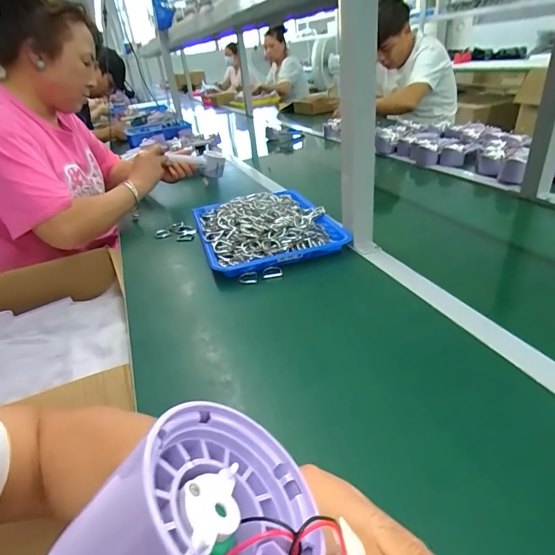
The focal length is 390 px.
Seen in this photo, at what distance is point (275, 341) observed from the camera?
1.804 feet

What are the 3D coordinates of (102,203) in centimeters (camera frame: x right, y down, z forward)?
(-39.5, -16.7, 87.7)

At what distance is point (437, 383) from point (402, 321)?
10.0 cm

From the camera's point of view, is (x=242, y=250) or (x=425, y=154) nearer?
(x=242, y=250)

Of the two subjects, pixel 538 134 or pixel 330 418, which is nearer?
pixel 330 418

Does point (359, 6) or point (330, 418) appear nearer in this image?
point (330, 418)

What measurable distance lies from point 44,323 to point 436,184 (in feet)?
3.503

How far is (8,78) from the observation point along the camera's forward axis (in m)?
0.892

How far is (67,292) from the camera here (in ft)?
2.914

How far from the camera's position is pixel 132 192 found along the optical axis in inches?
36.74

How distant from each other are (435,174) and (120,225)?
879 millimetres

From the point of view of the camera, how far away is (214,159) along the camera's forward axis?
3.685 feet

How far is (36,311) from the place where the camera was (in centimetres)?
84.3

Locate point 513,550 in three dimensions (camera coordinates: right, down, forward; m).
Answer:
(0.178, 0.206, 0.293)

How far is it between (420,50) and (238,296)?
1.554m

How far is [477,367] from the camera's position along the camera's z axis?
435mm

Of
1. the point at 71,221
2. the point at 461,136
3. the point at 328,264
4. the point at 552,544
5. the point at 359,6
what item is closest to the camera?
the point at 552,544

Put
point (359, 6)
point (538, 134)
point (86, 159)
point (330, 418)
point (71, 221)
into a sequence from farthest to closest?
point (86, 159) > point (71, 221) > point (538, 134) > point (359, 6) > point (330, 418)

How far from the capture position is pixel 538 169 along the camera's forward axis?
79.3cm

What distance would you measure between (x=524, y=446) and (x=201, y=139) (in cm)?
158.6

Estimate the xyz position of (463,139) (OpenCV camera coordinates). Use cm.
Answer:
(56.8, -42.0, 118.5)

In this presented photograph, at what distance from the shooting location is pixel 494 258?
32.10 inches

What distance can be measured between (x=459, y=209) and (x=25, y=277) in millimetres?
1097
